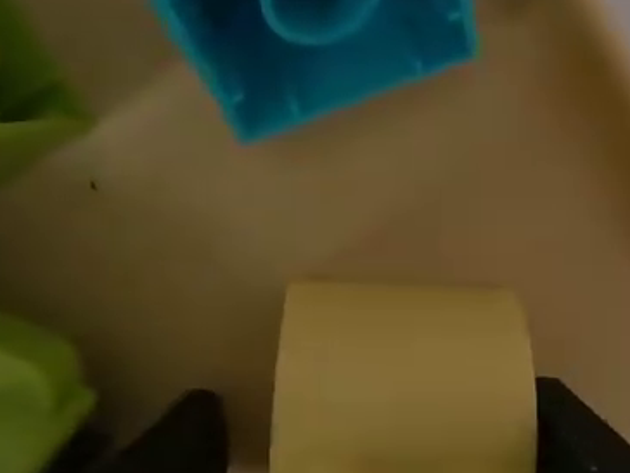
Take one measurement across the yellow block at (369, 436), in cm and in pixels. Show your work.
True size ≈ 3.2 cm
Endpoints: (270, 433), (535, 442)
Apparent size = √((535 − 270)² + (442 − 433)²) = 265 px
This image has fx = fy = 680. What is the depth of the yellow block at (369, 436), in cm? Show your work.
Distance from the camera = focal length × true size / apparent size = 680 × 3.2 / 265 = 8.2 cm
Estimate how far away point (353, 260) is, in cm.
9.9
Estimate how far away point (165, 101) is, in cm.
9.5
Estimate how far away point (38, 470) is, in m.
0.082
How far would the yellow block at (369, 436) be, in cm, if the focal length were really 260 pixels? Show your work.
Distance from the camera = focal length × true size / apparent size = 260 × 3.2 / 265 = 3.1 cm
